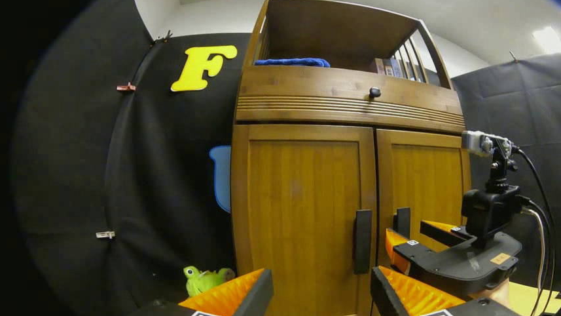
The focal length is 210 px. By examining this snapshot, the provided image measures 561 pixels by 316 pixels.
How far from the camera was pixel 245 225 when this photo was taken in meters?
0.37

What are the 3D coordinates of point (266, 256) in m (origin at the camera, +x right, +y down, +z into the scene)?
(-0.034, 0.213, 0.366)

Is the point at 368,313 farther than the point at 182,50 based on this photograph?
No

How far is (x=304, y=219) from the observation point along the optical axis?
37.8 centimetres

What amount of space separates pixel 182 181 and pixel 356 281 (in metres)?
0.77

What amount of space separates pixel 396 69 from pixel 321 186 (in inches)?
26.90

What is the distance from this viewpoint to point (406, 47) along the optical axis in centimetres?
66.3

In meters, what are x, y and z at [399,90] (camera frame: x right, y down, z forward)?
(0.275, -0.192, 0.419)

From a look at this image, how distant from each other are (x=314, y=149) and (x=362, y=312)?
0.45m

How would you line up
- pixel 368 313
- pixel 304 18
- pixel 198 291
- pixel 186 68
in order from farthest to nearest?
pixel 186 68 → pixel 304 18 → pixel 198 291 → pixel 368 313

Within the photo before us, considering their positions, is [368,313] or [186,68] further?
[186,68]

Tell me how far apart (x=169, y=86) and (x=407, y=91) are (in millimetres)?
986

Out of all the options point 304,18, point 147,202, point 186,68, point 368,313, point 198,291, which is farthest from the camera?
point 186,68

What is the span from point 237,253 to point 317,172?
0.24m

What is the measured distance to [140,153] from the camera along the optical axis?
795mm

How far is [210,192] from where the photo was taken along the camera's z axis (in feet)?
2.77

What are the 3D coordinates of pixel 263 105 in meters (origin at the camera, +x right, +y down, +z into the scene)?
(-0.038, -0.123, 0.419)

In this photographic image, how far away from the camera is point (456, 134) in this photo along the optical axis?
397 millimetres

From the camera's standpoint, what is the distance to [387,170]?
0.39 m

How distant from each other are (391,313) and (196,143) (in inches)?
35.86

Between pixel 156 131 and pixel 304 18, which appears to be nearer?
pixel 304 18

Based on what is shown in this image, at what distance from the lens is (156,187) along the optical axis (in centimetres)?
79.6

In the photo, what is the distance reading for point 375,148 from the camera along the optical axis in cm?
40.6
